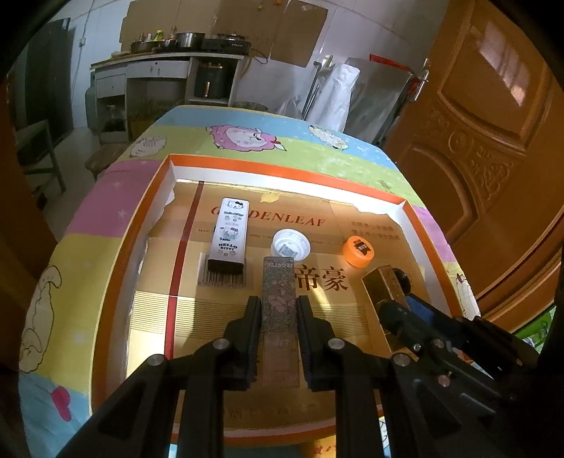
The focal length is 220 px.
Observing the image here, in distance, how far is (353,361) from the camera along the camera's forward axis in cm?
6.7

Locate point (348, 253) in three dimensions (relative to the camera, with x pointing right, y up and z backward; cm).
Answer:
(6.1, -0.6, -18.8)

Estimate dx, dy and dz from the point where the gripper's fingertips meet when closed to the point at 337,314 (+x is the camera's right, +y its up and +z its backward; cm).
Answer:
(4.5, -1.8, -2.7)

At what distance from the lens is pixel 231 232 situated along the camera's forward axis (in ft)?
0.53

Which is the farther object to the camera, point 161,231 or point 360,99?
point 360,99

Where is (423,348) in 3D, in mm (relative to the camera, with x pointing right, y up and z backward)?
(76, -54, -86)

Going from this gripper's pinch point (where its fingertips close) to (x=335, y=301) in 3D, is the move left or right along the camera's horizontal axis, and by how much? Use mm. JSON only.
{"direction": "right", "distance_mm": 45}

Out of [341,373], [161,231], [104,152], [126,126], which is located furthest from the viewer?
[126,126]

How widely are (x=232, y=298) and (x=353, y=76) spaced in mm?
1342

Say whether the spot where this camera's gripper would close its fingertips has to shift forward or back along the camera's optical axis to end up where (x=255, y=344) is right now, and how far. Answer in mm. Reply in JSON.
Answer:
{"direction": "back", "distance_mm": 47}

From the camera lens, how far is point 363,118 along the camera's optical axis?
1220mm

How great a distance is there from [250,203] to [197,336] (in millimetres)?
135

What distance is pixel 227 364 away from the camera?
0.07 metres

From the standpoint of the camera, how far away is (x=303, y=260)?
0.586 feet

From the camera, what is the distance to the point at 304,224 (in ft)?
0.70

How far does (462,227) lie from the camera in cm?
47.3

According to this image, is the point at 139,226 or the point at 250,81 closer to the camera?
the point at 139,226

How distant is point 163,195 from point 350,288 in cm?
18.9

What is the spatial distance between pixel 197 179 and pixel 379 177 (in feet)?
1.05

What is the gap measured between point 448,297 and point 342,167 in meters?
0.25

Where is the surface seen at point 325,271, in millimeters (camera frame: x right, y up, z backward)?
(38, -21, -178)

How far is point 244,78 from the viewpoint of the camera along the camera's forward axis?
1.37m

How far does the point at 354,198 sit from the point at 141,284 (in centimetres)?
24.0

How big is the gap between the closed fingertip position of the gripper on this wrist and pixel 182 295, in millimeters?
66

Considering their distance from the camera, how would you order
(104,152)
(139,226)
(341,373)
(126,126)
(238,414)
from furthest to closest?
1. (126,126)
2. (104,152)
3. (139,226)
4. (238,414)
5. (341,373)

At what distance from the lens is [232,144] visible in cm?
29.0

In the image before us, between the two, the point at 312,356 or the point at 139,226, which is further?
the point at 139,226
